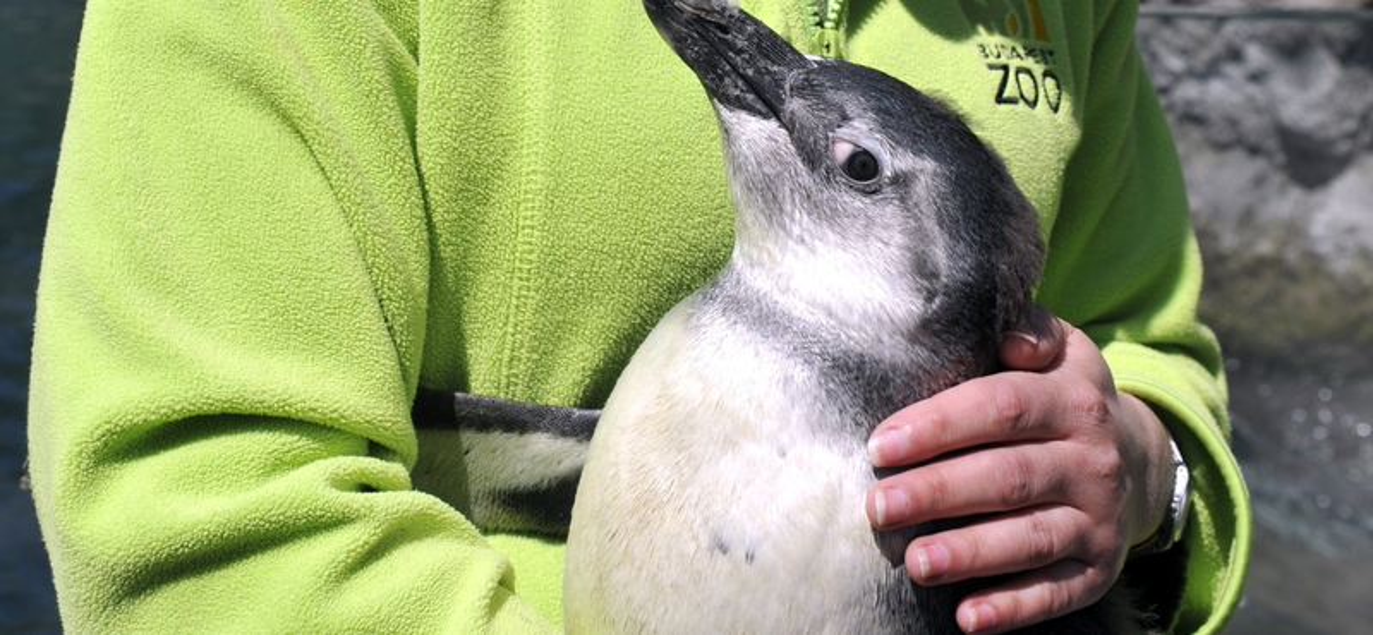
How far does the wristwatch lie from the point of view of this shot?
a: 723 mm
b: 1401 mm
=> a: 723 mm
